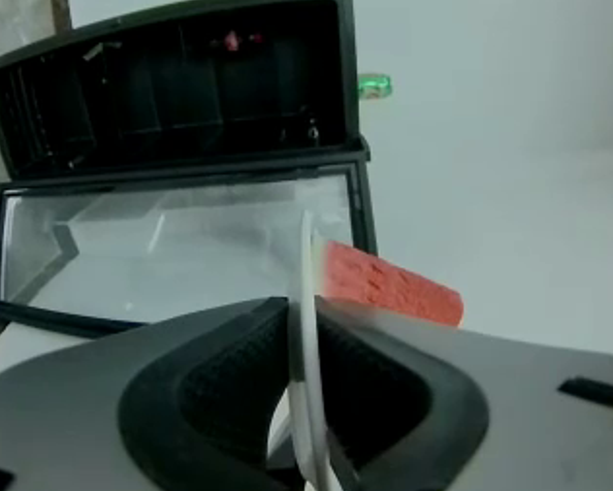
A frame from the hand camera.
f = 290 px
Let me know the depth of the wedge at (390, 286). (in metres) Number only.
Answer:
0.147
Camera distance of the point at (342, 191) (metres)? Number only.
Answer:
0.599
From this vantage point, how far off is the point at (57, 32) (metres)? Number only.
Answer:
0.687
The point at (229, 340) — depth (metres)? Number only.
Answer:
0.085
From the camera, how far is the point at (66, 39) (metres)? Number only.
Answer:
0.427
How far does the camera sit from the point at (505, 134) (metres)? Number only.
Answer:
0.886
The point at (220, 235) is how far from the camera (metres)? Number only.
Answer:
0.923
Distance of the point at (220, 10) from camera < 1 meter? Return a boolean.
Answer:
true
